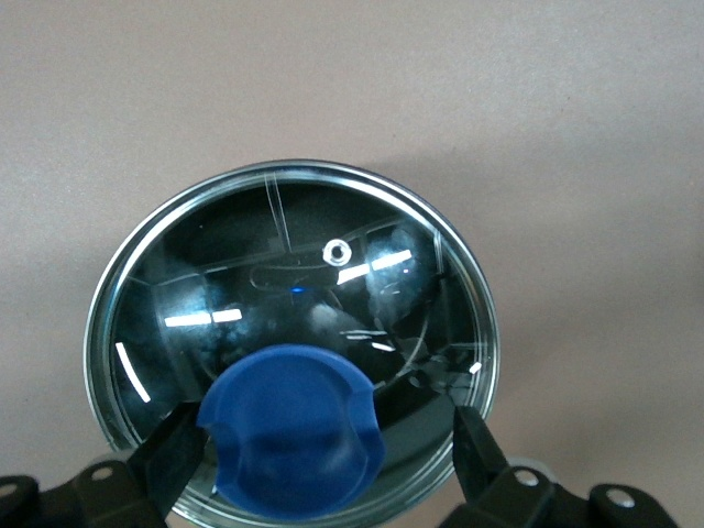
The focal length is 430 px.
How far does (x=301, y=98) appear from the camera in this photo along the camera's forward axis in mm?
237

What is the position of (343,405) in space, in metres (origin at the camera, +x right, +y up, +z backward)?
(-0.004, -0.046, -0.145)

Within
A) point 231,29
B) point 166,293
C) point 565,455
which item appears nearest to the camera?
point 166,293

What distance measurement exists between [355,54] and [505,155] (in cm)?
10.5

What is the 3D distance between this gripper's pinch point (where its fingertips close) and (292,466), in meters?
0.024

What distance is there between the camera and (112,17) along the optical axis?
8.72 inches

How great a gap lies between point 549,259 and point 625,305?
6.5cm

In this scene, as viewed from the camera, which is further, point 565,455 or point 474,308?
point 565,455

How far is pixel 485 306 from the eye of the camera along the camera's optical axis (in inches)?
6.76

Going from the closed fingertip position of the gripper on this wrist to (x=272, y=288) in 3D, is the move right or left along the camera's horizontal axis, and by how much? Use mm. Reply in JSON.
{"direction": "left", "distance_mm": 24}

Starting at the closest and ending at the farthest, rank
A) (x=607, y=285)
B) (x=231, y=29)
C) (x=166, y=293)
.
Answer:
1. (x=166, y=293)
2. (x=231, y=29)
3. (x=607, y=285)

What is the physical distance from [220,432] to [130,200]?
0.527 feet

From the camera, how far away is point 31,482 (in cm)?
9.9

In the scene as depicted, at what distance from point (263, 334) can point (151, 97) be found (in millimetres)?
152

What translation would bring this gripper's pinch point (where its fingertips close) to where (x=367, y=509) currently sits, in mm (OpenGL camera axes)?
(16, -44, -22)

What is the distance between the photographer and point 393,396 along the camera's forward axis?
182mm

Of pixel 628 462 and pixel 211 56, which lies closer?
pixel 211 56

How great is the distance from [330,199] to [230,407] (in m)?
0.087

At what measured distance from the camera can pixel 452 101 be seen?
24.4cm

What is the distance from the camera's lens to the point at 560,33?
241mm

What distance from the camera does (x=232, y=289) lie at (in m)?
0.175

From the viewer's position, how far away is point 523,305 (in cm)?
27.4

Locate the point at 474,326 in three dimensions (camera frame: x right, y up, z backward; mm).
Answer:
(49, -23, -174)

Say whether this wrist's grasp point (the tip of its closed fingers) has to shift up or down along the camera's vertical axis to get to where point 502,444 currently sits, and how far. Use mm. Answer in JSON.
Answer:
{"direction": "down", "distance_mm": 60}

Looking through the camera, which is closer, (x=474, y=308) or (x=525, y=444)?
(x=474, y=308)

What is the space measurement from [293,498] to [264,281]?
0.081 meters

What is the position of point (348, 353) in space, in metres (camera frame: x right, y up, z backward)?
(-0.003, -0.035, -0.176)
